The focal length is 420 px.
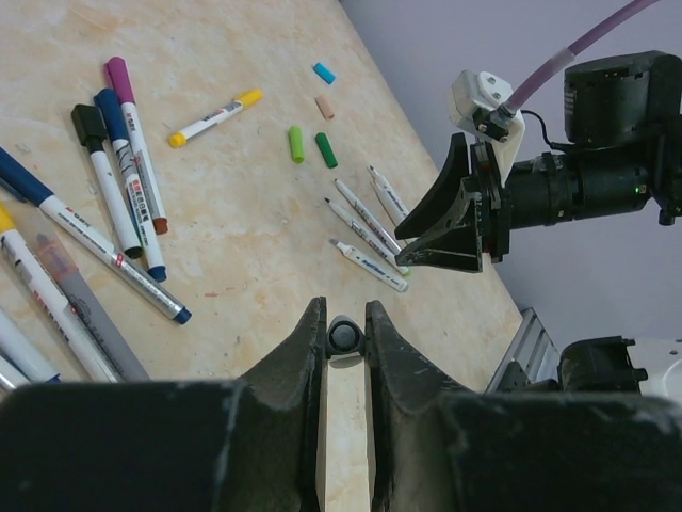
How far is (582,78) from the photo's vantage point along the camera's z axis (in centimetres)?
29.5

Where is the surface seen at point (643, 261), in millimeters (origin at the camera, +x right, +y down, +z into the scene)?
(478, 8, 664)

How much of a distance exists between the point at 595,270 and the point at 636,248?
0.07 metres

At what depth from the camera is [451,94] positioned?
0.991 ft

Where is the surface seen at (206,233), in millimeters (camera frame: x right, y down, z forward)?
(-102, -17, 301)

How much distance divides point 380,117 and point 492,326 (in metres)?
0.36

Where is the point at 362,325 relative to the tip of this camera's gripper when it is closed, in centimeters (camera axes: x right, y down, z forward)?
(1.4, 4.5, 23.7)

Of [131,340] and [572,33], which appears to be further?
[572,33]

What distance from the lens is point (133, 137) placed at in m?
0.28

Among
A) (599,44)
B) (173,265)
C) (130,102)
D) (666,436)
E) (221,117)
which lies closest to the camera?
(666,436)

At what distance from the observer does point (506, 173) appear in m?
0.31

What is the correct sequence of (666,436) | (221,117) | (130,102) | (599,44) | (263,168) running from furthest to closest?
(599,44) > (263,168) > (221,117) > (130,102) > (666,436)

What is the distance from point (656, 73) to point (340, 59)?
0.47 meters

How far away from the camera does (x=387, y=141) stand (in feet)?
2.08

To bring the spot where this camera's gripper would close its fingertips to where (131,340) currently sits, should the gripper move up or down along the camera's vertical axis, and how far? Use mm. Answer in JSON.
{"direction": "down", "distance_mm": 27}

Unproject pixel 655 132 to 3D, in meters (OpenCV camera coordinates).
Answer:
(0.224, -0.090, 0.298)

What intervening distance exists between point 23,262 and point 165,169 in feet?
0.41

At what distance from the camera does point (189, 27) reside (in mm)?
398

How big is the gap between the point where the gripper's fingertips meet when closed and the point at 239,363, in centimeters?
15.1

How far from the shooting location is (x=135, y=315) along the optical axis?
0.24 metres

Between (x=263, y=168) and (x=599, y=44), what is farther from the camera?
(x=599, y=44)

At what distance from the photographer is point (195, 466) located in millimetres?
31

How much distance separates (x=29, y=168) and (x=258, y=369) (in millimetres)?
227

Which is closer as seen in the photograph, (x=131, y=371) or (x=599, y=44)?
(x=131, y=371)

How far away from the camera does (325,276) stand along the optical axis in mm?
379

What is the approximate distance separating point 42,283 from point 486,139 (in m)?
0.28

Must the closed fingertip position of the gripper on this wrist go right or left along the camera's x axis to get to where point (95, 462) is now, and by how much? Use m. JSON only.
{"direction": "left", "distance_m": 0.020}
